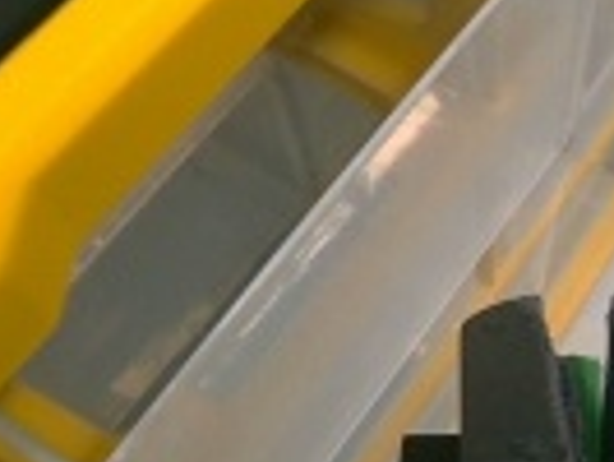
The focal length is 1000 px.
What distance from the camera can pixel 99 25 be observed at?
0.367 ft

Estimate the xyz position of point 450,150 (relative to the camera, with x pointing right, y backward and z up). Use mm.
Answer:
(23, -156, 13)

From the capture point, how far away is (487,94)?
15.7 centimetres

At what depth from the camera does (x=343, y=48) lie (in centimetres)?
23.0

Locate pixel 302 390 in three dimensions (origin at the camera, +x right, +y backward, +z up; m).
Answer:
(0.000, -0.152, -0.024)

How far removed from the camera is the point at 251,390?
0.13 metres

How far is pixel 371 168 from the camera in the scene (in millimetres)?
132

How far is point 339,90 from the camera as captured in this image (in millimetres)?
245

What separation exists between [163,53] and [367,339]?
69 millimetres

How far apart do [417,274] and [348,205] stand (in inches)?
1.84

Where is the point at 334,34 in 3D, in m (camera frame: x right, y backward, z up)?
(0.007, -0.230, 0.044)

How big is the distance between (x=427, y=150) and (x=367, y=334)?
0.04 m

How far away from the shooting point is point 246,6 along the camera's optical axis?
120 mm

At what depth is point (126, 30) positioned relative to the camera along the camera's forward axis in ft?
0.37

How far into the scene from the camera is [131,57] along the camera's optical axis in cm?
11.1
